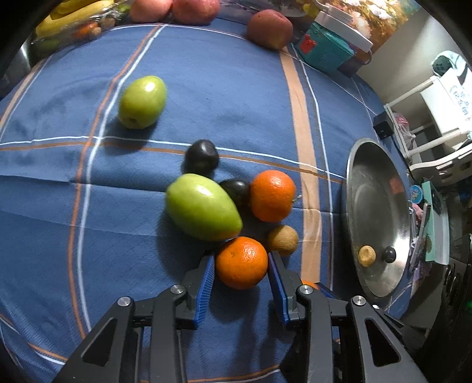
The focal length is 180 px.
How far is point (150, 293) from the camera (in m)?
0.111
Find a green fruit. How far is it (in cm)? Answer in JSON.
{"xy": [199, 205], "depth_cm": 10.2}
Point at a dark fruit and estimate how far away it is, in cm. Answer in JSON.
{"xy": [236, 188], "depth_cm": 12.7}
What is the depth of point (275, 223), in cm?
15.4
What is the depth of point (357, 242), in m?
0.195
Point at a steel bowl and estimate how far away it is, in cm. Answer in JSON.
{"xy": [376, 217], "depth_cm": 22.4}
